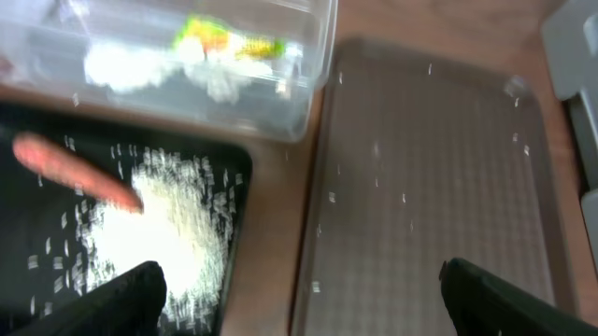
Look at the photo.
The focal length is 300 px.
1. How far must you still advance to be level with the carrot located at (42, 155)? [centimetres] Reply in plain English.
Depth-wise, along the approach, the carrot located at (42, 155) lies in front of the fingers by 17.5 cm.
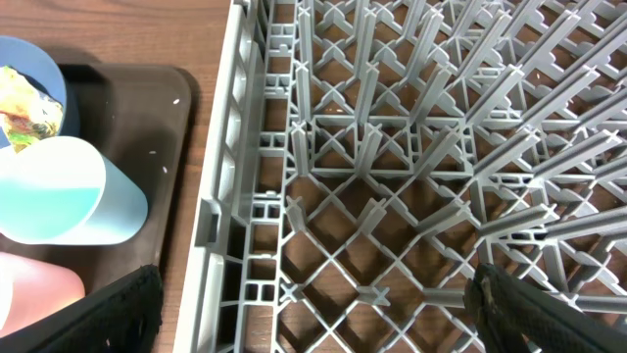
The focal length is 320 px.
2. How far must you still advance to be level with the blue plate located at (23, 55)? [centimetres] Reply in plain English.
Depth-wise, along the approach, the blue plate located at (23, 55) lies in front of the fingers by 26.0 cm.
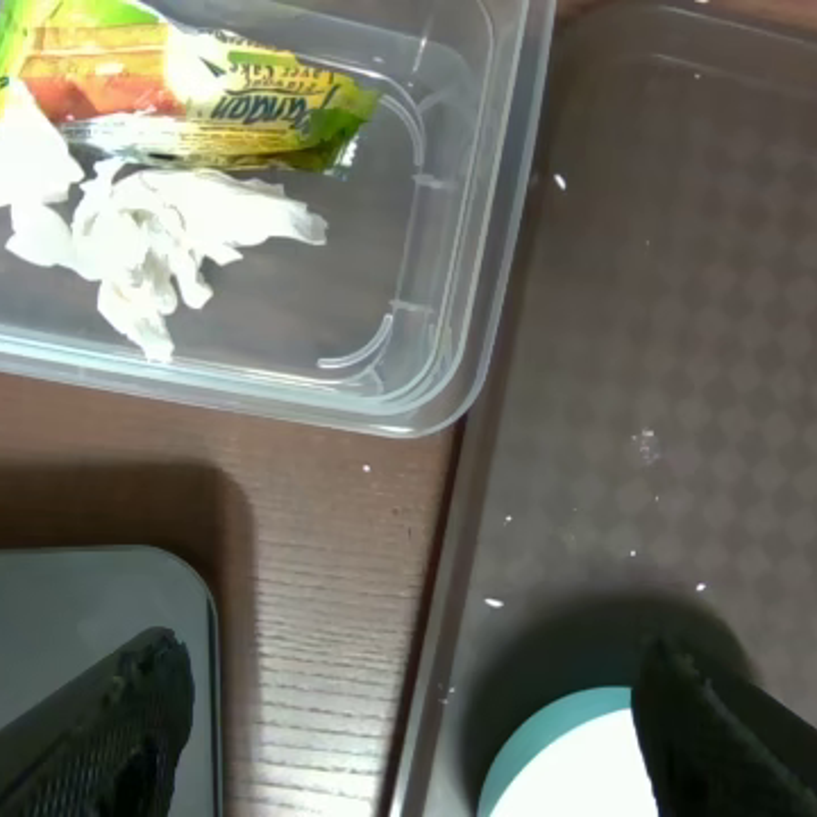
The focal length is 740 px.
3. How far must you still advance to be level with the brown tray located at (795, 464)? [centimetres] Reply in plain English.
Depth-wise, along the approach, the brown tray located at (795, 464) lies in front of the fingers by 17.8 cm.
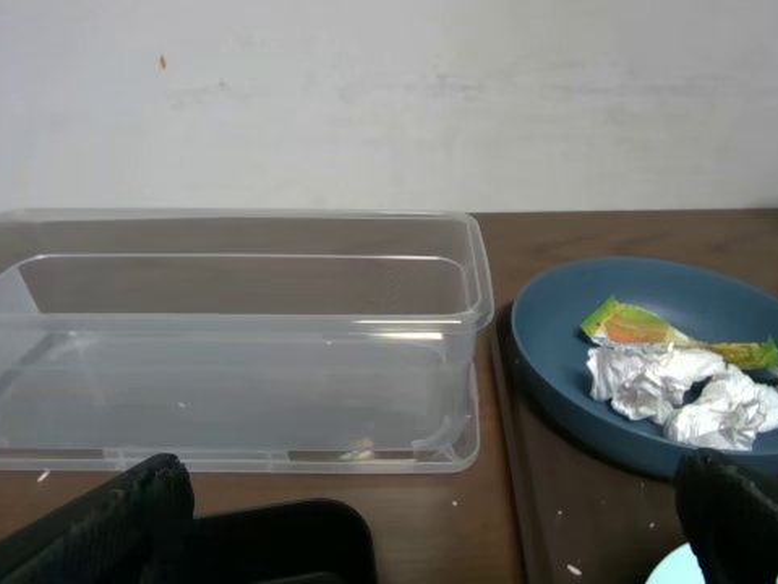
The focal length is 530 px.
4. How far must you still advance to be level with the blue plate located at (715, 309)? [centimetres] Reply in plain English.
Depth-wise, along the approach, the blue plate located at (715, 309) lies in front of the fingers by 27.8 cm.
